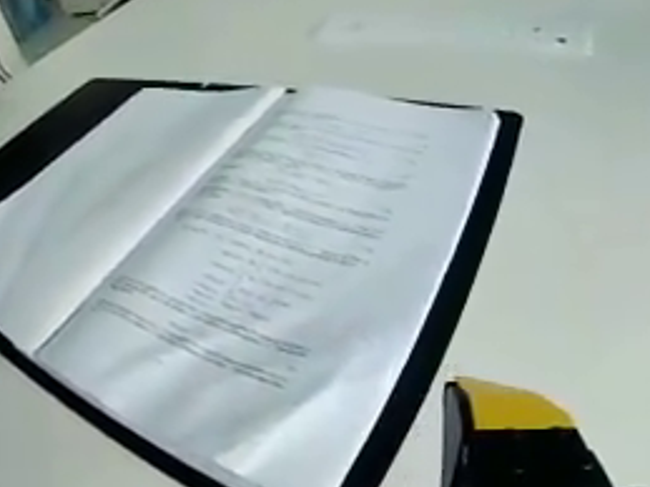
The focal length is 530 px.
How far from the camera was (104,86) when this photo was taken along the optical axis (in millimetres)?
551

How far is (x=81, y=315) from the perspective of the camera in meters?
0.285

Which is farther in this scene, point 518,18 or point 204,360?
point 518,18

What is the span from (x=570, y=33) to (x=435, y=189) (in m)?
0.275

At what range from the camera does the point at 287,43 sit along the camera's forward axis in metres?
0.539

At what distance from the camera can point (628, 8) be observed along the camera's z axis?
0.479 m

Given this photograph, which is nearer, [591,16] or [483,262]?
[483,262]

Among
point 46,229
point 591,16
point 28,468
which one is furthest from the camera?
point 591,16

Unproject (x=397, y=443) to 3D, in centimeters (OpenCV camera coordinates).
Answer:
(3.5, 8.7, 22.0)

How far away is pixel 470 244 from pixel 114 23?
695mm

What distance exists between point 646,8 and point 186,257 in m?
0.545

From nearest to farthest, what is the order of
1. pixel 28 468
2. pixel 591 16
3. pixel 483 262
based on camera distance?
pixel 28 468 → pixel 483 262 → pixel 591 16

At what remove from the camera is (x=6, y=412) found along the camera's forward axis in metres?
0.249

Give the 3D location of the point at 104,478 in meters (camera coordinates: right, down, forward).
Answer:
(-0.097, 0.116, 0.220)

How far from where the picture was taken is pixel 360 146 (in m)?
0.365

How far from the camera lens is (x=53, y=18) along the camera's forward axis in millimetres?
3339

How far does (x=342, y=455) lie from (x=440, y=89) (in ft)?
1.010

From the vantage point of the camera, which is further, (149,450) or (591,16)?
(591,16)

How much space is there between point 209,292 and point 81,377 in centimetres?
8.4

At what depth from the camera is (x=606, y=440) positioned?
0.655 feet

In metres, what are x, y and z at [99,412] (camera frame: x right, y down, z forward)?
(-0.110, 0.091, 0.246)

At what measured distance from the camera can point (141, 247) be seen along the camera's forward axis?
0.321 meters

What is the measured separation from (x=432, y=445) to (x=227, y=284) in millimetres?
141
